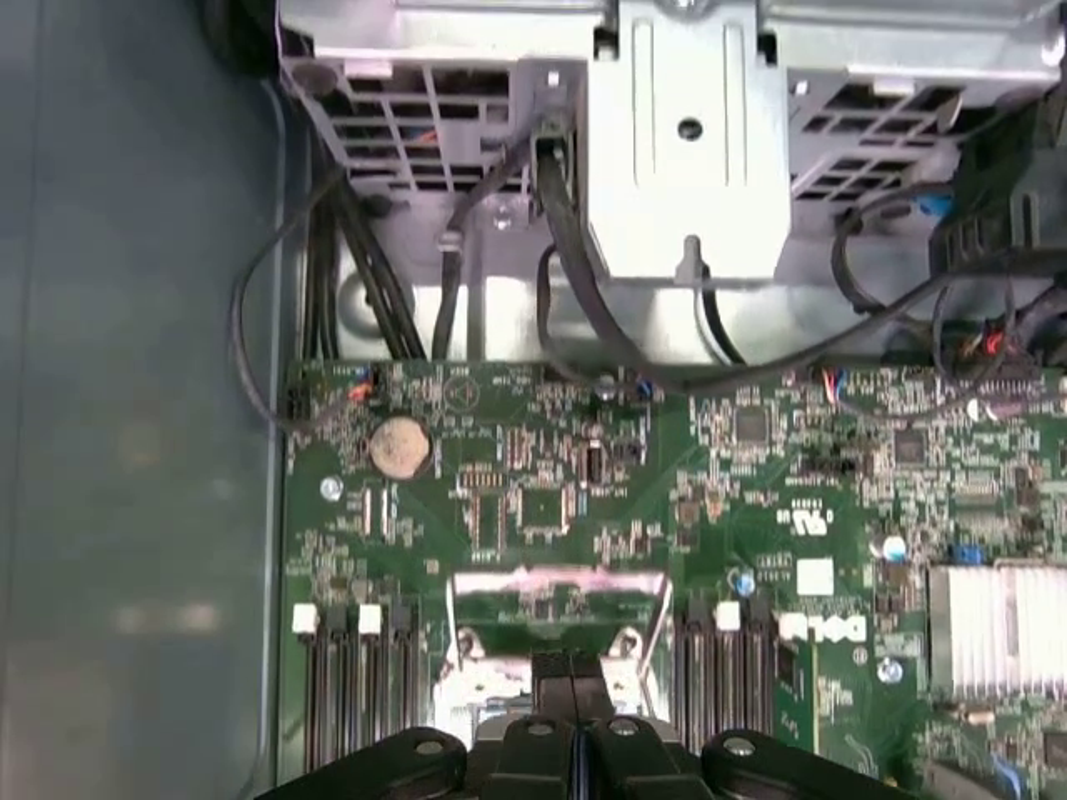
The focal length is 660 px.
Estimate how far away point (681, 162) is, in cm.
15.5
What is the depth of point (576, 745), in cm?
10.9
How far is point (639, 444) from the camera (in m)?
0.231
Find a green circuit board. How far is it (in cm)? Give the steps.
Pixel: (776, 507)
Opposite edges: (283, 568), (927, 586)
Apparent size = sqrt((927 - 283)^2 + (586 - 568)^2) = 644 px
Physical size ≈ 22.6 cm
Distance from the camera = focal length * physical size / apparent size = 660 * 22.6 / 644 = 23.2 cm
